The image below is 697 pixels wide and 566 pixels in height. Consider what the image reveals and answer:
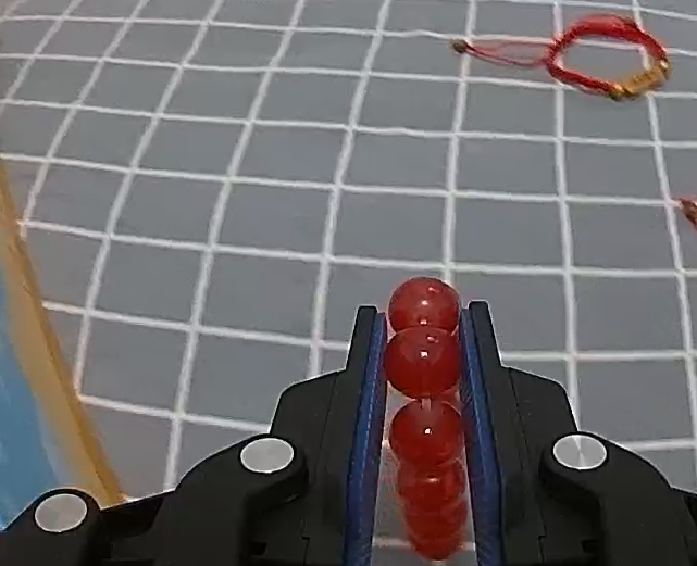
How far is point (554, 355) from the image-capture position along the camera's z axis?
25.3 centimetres

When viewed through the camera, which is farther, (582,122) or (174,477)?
(582,122)

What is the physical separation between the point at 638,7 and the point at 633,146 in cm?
12.1

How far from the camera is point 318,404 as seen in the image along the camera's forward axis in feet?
0.304

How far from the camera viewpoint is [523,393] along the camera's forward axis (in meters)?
0.089

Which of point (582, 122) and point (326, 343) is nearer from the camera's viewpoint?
point (326, 343)

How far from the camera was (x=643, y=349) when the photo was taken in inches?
9.84

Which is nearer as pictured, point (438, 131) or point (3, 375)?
point (3, 375)

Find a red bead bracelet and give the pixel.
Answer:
(424, 404)

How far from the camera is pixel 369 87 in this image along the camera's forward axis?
32.8cm

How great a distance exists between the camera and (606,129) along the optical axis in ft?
1.002

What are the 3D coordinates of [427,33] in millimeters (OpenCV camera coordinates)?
(43, -137, 349)

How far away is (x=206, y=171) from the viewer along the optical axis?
30.7 cm

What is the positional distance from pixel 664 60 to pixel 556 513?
0.327m

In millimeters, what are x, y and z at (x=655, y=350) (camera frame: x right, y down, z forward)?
(122, 30, 249)

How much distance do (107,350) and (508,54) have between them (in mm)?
249

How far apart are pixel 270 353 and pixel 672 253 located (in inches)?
6.90

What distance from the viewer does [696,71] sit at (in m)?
0.324
